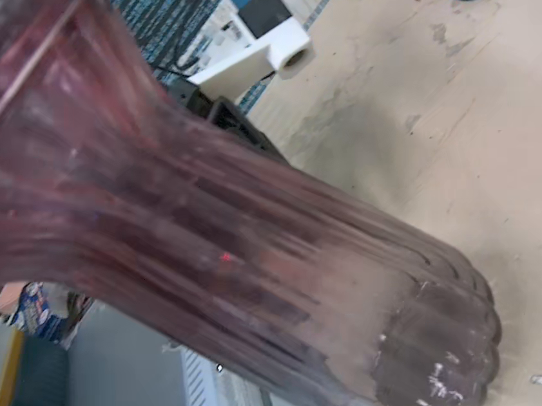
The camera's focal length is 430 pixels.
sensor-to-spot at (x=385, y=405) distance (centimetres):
17.3
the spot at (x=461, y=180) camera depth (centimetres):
27.2
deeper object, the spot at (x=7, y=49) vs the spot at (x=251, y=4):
spot at (x=251, y=4)
